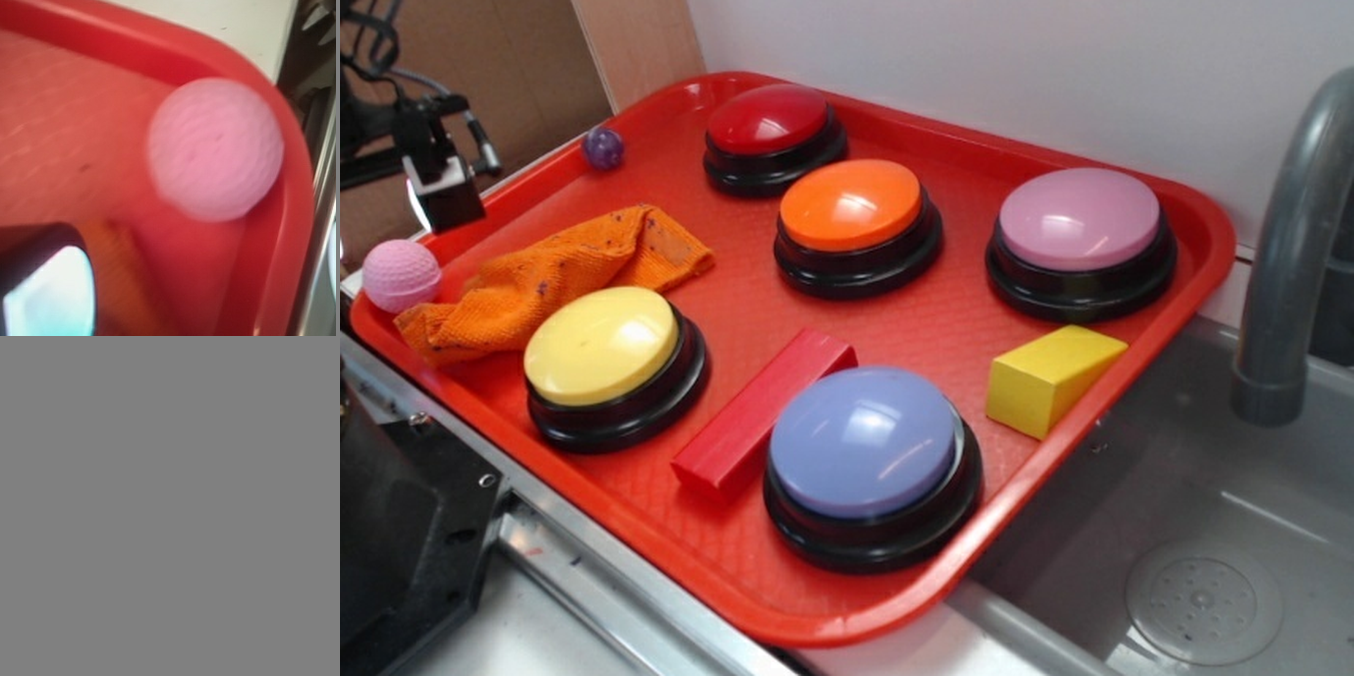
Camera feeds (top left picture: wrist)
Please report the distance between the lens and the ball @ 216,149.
8.7 cm
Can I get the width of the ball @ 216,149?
4.0 cm
